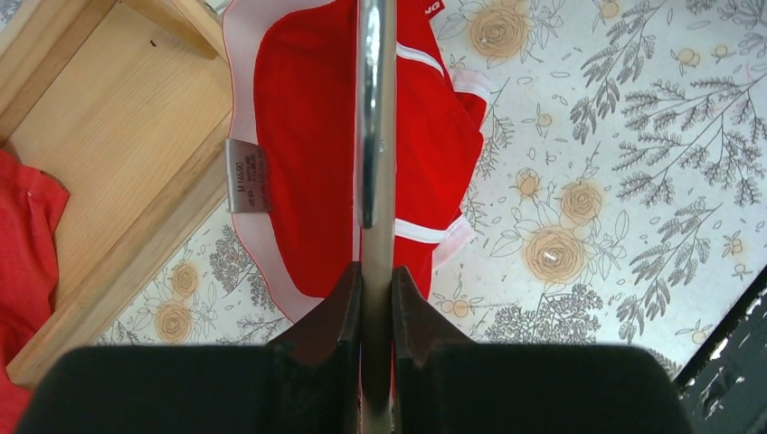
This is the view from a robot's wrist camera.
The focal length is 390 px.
From the image, the width of the grey label at (247,174) is estimated at 2cm.
Judging from the image, the grey label at (247,174) is about 3cm long.
Looking through the camera, the grey label at (247,174) is about 17cm away.
